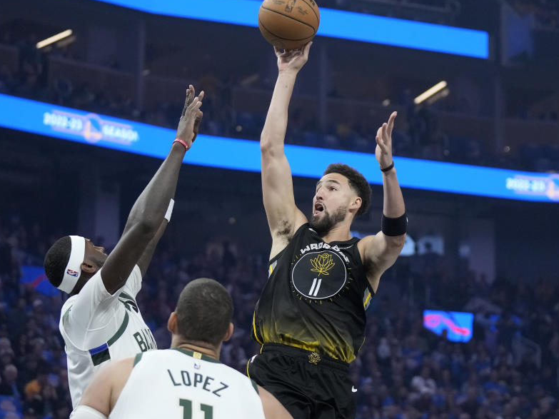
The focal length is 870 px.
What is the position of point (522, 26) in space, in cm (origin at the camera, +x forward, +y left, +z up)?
(2601, -727, 546)

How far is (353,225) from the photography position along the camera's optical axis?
25.2 metres

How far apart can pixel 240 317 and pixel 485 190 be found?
927cm

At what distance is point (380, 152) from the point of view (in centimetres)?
465

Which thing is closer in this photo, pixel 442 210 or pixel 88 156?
pixel 88 156

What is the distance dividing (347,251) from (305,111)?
20.0 meters

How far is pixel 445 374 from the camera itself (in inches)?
688

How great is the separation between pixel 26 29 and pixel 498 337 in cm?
1436

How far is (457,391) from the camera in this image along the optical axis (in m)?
17.5

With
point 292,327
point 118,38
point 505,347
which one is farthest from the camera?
point 118,38

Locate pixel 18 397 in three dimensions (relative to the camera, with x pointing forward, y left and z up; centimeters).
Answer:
(1231, 367, -265)

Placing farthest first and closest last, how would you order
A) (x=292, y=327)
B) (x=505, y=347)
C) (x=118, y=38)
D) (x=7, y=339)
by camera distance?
(x=118, y=38), (x=505, y=347), (x=7, y=339), (x=292, y=327)

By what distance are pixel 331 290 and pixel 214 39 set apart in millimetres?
21024

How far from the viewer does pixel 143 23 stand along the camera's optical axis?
23257 millimetres

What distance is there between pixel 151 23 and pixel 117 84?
237 cm

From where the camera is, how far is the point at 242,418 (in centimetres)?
308

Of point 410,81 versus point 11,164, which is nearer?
point 11,164

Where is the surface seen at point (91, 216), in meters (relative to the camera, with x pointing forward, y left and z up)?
(21.94, 4.73, -0.18)

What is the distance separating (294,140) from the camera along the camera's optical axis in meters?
22.1

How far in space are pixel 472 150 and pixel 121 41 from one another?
33.8ft

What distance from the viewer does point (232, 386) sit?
3140 mm

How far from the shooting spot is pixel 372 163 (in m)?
22.7

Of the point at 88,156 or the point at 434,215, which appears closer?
the point at 88,156
